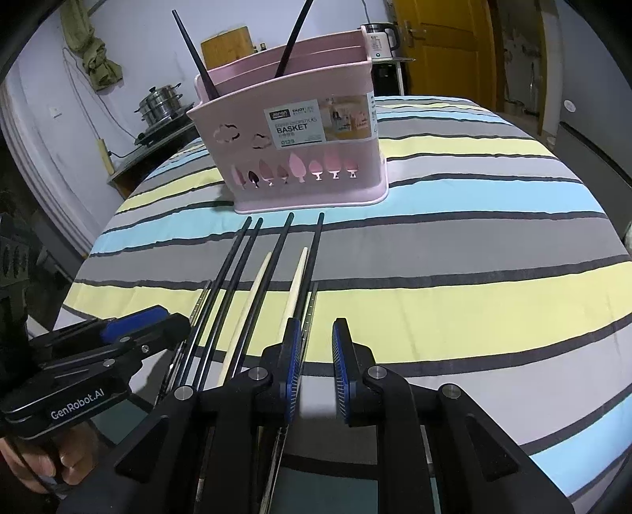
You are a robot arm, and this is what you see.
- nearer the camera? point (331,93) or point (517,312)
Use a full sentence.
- Looking at point (331,93) and point (517,312), the camera sits closer to point (517,312).
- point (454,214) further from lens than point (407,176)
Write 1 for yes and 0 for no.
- 0
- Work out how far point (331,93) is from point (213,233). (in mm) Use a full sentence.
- The direct distance between point (331,93) and point (213,233) works out to 155 mm.
